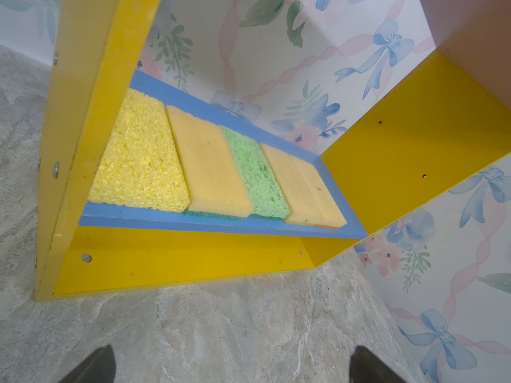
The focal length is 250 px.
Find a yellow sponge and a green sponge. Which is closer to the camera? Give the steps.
Yellow sponge: pixel (314, 207), depth ≈ 33.7 cm
Green sponge: pixel (267, 200), depth ≈ 27.4 cm
Compare the depths: 27.4 < 33.7
Closer: green sponge
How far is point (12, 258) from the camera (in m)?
0.244
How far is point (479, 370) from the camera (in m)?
0.604
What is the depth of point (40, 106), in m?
0.357
